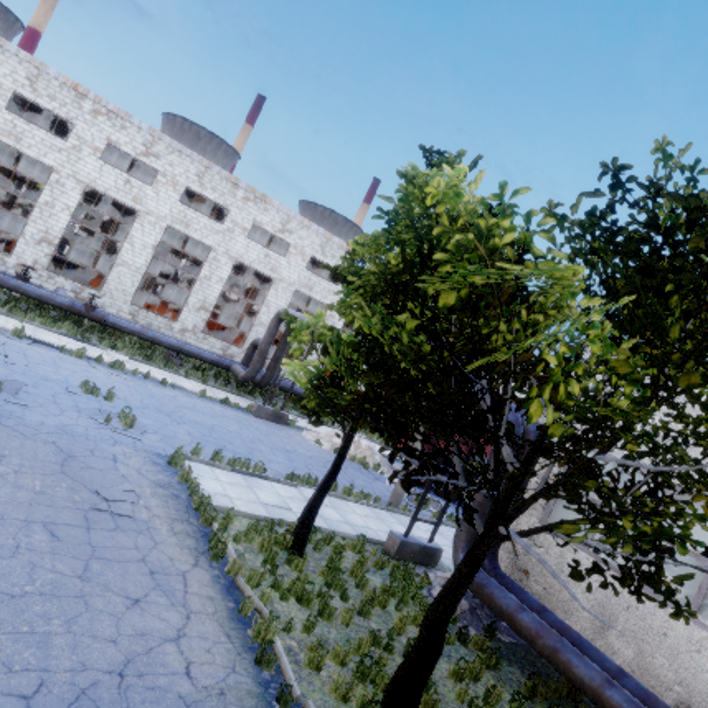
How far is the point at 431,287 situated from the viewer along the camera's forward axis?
5151mm

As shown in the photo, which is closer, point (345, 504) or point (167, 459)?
point (167, 459)

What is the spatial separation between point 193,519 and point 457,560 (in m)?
6.48

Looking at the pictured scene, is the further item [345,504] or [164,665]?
[345,504]

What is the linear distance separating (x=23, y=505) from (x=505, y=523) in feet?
27.0

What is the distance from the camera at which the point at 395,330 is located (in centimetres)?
765

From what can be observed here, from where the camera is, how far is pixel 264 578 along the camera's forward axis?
1028cm

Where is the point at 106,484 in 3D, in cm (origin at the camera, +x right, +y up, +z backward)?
(-534, -281, -1176)

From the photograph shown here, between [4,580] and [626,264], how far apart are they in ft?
29.7

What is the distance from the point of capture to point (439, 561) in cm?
1658

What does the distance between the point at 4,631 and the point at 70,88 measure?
2872cm

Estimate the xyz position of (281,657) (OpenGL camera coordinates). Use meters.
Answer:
(-1.11, -4.68, -8.38)

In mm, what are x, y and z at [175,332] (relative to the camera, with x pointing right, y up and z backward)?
(-10869, 1363, -32778)

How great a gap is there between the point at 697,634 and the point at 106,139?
106 ft

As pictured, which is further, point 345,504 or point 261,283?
point 261,283

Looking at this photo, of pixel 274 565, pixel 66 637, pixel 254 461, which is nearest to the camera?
pixel 66 637

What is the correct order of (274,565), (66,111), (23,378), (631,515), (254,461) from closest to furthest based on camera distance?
(631,515), (274,565), (23,378), (254,461), (66,111)

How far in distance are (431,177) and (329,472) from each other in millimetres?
7047

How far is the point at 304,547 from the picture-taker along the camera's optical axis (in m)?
12.4

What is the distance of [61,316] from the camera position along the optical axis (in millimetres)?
26522

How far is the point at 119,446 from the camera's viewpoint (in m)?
14.2

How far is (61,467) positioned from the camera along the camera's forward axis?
38.0 ft

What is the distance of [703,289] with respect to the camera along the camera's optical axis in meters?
5.63
